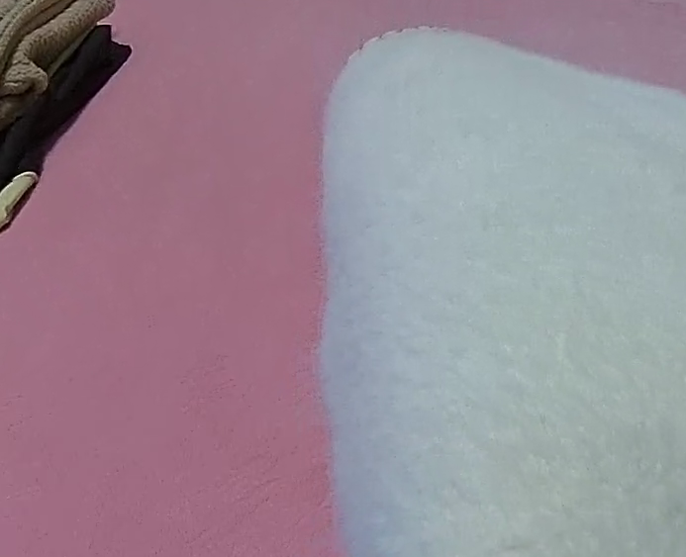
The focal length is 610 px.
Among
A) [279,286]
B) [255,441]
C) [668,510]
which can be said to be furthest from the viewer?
[279,286]

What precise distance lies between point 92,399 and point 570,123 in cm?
20.1

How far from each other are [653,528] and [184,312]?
201 mm

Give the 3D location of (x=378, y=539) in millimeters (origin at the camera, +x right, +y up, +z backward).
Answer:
(6, -51, -113)

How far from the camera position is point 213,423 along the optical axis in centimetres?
20.6

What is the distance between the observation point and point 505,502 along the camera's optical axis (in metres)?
0.106

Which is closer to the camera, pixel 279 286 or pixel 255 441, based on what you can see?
pixel 255 441

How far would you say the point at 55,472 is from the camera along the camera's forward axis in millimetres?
200

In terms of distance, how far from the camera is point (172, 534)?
0.176m

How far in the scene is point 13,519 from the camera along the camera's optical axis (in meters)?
0.187

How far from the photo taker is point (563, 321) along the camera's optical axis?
0.133 meters

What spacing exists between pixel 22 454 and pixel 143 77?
34.5 centimetres

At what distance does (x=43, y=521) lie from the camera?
0.608 feet

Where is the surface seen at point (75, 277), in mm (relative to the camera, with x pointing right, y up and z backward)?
(-133, 7, -282)

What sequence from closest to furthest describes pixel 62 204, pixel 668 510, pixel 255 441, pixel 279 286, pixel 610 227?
pixel 668 510
pixel 610 227
pixel 255 441
pixel 279 286
pixel 62 204

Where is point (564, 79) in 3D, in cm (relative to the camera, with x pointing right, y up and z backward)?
(8.2, 8.3, -22.6)

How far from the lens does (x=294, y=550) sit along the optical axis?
0.549 ft

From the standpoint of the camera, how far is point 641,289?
138mm

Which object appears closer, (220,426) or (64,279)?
(220,426)

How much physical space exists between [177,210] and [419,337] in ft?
0.678

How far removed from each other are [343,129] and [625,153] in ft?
0.323

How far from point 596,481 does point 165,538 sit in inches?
5.28
